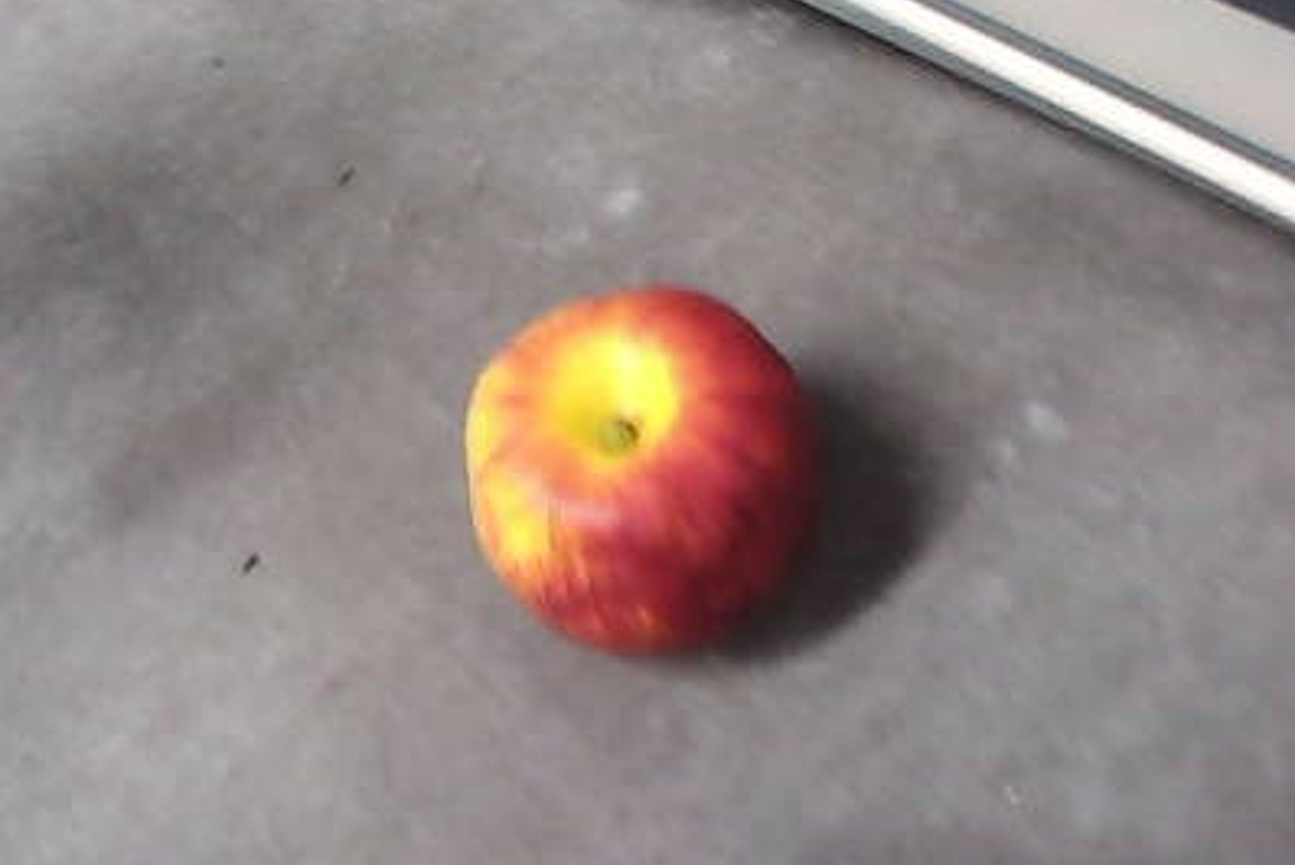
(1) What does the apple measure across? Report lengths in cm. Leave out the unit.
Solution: 6.8
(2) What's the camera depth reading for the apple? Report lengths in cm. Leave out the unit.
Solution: 28.6
